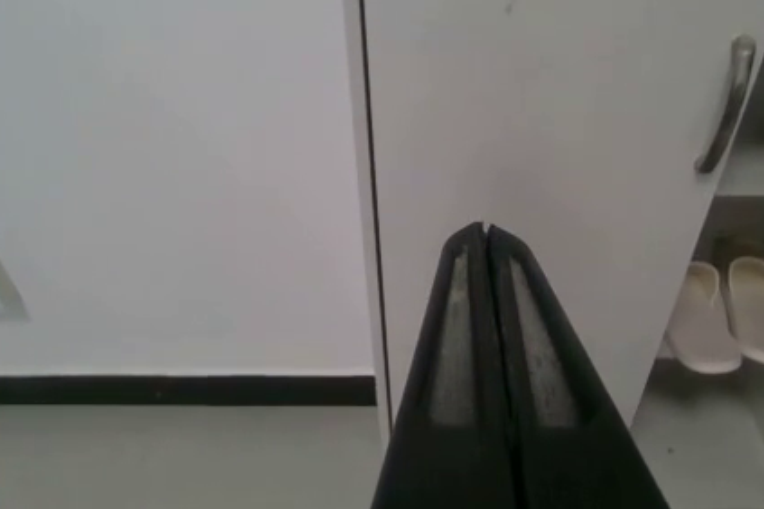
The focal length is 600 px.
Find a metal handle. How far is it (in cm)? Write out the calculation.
Pixel: (741, 46)
Edge pixels: (708, 173), (749, 36)
Apparent size = √((749 - 708)² + (173 - 36)²) = 143 px
True size ≈ 9.5 cm
Distance from the camera = focal length × true size / apparent size = 600 × 9.5 / 143 = 39.9 cm
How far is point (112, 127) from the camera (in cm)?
72.4
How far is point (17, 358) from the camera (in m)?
0.977
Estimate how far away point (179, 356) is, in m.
0.976
